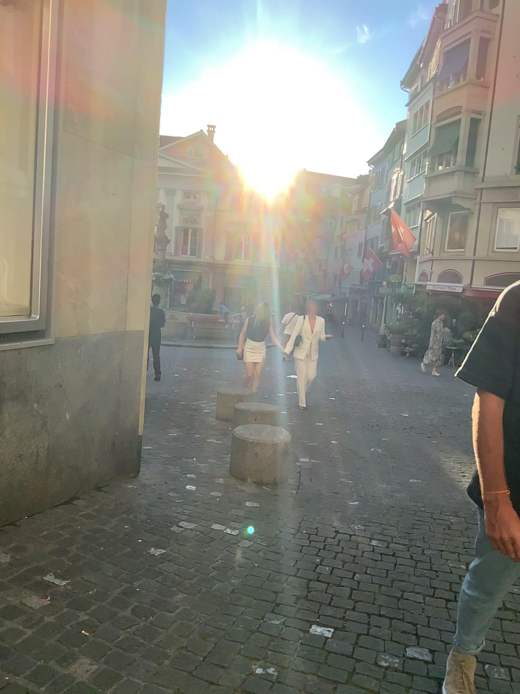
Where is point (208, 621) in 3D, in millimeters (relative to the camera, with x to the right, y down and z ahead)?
(-215, 1199, 2459)

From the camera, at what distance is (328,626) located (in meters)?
2.52

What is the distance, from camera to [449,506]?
4230mm

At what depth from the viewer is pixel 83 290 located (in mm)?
3648

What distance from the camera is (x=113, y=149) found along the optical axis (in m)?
3.72

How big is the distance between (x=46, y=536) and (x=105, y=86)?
267cm

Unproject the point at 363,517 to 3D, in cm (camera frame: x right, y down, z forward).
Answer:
(70, 121, 390)

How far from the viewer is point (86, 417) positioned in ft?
12.5

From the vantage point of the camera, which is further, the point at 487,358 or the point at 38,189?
the point at 38,189

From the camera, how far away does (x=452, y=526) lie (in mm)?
3863

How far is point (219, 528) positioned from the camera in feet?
11.4

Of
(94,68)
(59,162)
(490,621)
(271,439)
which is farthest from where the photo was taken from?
(271,439)

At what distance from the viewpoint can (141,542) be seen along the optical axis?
3.12m

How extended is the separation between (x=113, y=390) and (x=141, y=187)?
145 centimetres

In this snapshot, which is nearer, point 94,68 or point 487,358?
point 487,358

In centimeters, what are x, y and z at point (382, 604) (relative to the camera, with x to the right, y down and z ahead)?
(59, 126, 275)

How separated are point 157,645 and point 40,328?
187cm

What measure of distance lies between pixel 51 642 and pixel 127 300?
2.43m

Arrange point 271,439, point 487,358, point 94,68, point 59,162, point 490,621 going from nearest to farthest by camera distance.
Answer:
1. point 487,358
2. point 490,621
3. point 59,162
4. point 94,68
5. point 271,439

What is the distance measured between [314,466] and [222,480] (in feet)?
3.20

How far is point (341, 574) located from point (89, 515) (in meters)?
1.48

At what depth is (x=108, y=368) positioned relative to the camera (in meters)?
4.01
